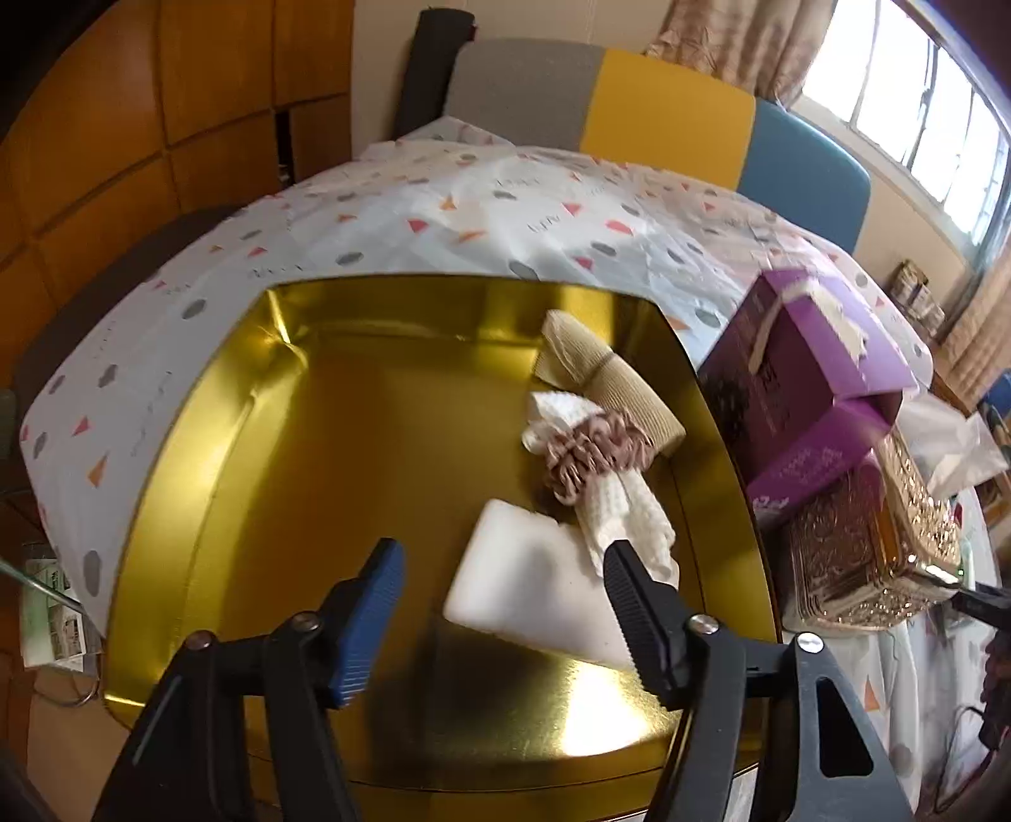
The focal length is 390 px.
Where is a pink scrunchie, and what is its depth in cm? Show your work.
Position in the image: (605, 443)
Opposite edges: (548, 476), (641, 430)
Size in the image = sqrt((641 - 548)**2 + (476 - 430)**2) = 104 px
Real size ~ 4.7 cm
Distance = focal length * real size / size in the image = 390 * 4.7 / 104 = 17.6 cm
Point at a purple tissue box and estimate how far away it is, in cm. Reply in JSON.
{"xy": [798, 423], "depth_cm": 13.1}
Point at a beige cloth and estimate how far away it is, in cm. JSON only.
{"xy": [577, 361], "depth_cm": 22.6}
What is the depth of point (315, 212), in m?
0.394
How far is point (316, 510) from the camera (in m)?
0.182
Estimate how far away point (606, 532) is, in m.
0.150
